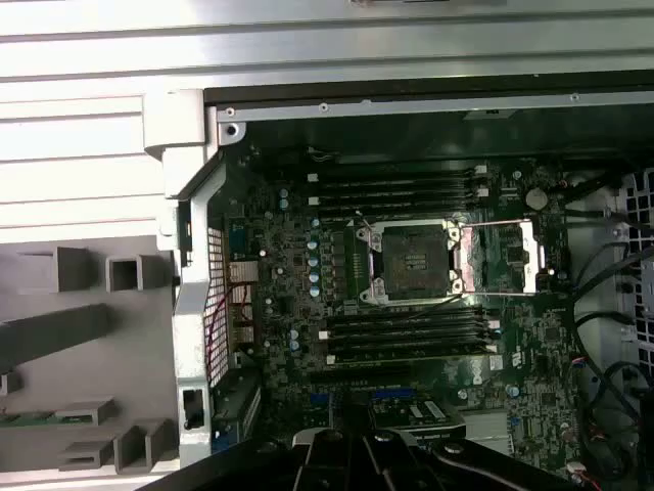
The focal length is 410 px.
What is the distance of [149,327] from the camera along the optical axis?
371 mm

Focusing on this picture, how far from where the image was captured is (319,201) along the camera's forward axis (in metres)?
0.353

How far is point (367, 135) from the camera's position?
0.267 m

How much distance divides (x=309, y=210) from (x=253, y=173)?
0.057 meters

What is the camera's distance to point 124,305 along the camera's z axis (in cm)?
37.1

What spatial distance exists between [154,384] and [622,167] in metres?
0.479

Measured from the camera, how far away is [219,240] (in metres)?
0.310

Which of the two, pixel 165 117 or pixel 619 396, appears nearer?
pixel 165 117

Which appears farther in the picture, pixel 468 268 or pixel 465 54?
pixel 465 54

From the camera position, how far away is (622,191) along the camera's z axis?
381mm

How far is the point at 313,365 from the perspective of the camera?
1.181 ft

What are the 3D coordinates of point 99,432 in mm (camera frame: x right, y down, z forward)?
(-207, 165, 366)

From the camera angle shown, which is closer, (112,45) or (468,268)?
(468,268)

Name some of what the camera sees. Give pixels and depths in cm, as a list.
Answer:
- socket (411, 262): 36.3 cm

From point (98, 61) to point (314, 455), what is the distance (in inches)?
16.58

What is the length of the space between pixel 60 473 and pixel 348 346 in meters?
0.292

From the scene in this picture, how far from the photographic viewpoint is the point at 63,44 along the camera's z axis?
0.382 meters

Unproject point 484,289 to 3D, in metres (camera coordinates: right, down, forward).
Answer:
(0.144, 0.035, 0.365)
